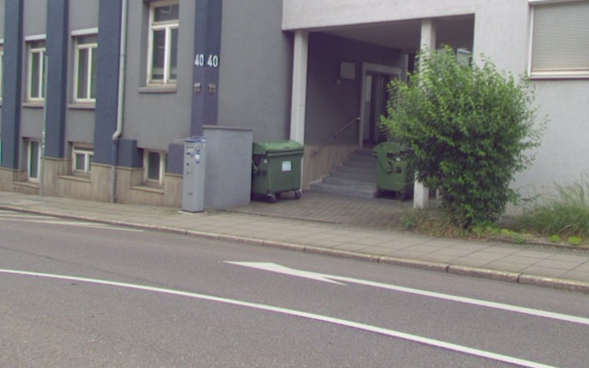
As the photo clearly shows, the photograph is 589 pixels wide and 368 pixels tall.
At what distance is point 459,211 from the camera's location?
11.0m

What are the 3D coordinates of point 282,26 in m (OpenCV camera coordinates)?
(-0.30, -4.06, 16.72)

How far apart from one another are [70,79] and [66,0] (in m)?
2.31

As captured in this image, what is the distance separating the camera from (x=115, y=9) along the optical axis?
17209 mm

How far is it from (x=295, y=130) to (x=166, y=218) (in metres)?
4.42

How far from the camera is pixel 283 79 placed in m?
17.0

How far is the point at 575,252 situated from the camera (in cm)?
926

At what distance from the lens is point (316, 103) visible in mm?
18130

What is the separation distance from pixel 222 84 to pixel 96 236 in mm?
5309

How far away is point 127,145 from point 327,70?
5999mm

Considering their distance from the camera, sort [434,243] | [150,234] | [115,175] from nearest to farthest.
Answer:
[434,243] → [150,234] → [115,175]

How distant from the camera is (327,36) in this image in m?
18.2

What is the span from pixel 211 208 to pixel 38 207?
539 cm

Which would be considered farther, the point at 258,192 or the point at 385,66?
the point at 385,66

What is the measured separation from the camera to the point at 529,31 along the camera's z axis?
40.9 ft

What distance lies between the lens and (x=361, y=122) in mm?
19730

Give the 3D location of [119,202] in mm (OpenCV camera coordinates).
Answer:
(-4689, 466, 17263)

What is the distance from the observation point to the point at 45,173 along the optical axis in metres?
19.8

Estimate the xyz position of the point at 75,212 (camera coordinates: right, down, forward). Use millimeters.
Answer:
(-5309, 667, 15693)

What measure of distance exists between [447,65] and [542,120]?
2.58m

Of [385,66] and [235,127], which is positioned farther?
[385,66]

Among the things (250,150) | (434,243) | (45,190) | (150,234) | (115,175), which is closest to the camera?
(434,243)

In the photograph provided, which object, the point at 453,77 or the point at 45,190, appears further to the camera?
the point at 45,190
